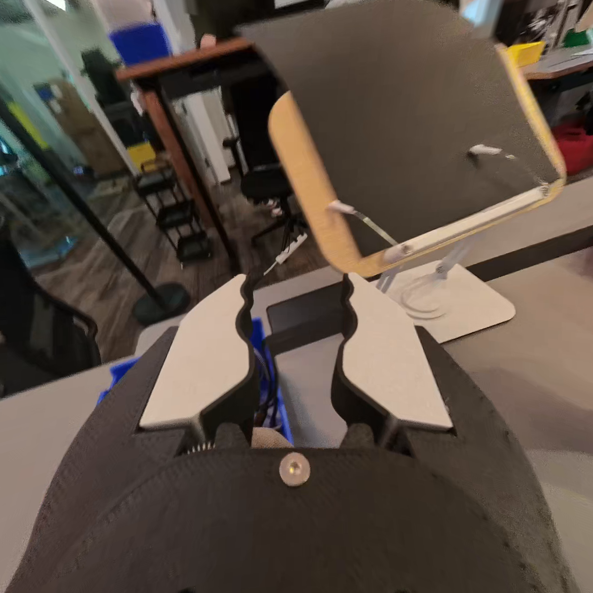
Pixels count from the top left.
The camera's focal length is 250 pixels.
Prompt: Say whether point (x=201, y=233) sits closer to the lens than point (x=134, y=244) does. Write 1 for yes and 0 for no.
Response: 1

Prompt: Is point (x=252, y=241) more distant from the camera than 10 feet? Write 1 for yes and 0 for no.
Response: 0

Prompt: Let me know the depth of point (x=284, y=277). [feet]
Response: Around 5.8 feet.

